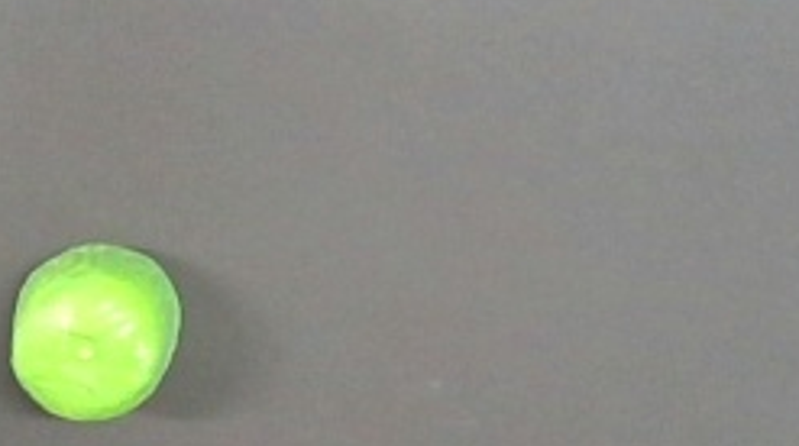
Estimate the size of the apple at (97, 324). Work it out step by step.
True size ≈ 7.5 cm
Edges: (97, 244), (97, 421)
Apparent size = 421 − 244 = 177 px
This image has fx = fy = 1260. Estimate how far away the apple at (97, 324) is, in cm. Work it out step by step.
Depth = focal length × true size ÷ apparent size = 1260 × 7.5 ÷ 177 = 53.4 cm
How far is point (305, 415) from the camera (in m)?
0.592
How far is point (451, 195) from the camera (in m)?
0.573
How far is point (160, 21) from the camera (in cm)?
55.9
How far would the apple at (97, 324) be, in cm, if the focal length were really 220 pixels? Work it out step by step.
Depth = focal length × true size ÷ apparent size = 220 × 7.5 ÷ 177 = 9.3 cm
